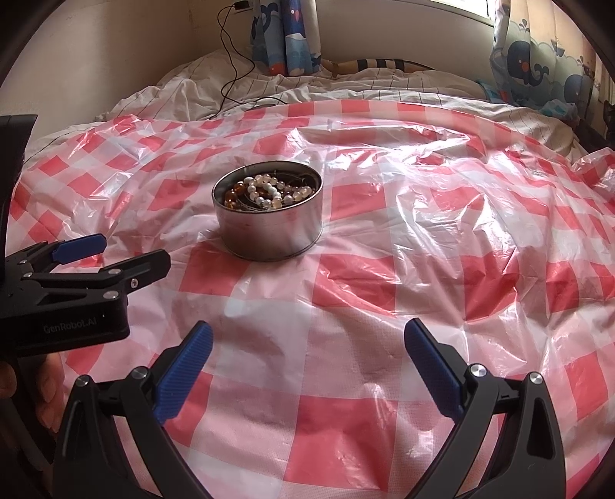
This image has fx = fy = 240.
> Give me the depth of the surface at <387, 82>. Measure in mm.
553 millimetres
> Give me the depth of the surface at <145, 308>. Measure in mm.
161 millimetres
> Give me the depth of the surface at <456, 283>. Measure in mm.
149 millimetres
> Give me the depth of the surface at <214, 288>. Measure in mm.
162 millimetres
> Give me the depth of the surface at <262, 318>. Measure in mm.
143 millimetres
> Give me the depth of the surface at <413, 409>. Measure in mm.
98 millimetres
